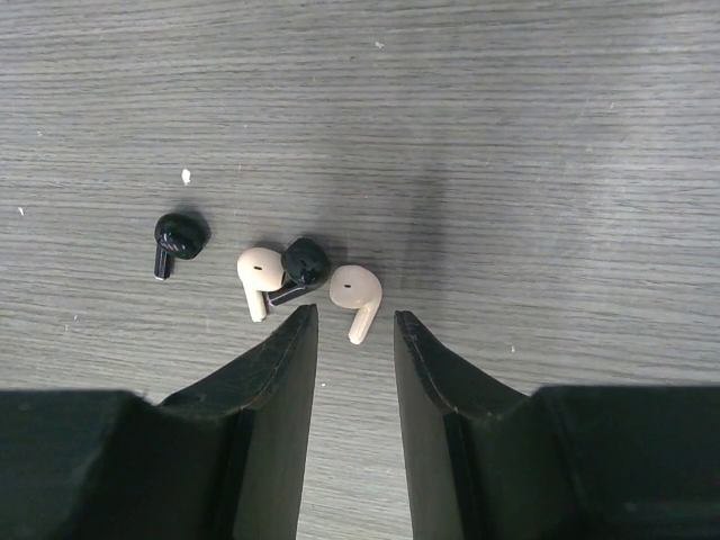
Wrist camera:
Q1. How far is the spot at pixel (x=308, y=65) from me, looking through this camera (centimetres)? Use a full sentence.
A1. Along the camera's viewing axis, the spot at pixel (x=308, y=65) is 13.7 cm out.

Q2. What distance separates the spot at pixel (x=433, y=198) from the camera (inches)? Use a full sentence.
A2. The spot at pixel (x=433, y=198) appears at a camera distance of 5.6 in.

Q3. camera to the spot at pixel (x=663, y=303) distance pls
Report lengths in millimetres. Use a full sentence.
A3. From where the picture was taken, the spot at pixel (x=663, y=303) is about 140 mm away.

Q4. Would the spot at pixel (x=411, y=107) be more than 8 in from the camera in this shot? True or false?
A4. false

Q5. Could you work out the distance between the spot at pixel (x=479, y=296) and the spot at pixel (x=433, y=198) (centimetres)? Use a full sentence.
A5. The spot at pixel (x=479, y=296) and the spot at pixel (x=433, y=198) sit about 3.8 cm from each other.

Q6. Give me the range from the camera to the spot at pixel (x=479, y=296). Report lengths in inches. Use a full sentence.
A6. The spot at pixel (x=479, y=296) appears at a camera distance of 6.0 in.

